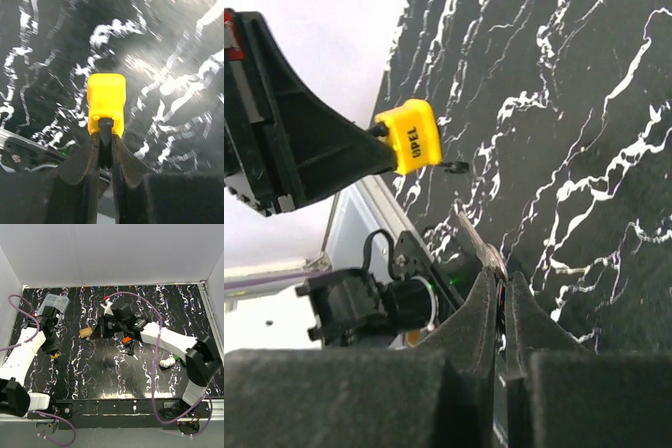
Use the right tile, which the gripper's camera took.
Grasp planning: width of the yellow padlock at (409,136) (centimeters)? Best guess: 3.7 cm.
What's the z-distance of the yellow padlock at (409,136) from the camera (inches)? I'd estimate 11.4 in.
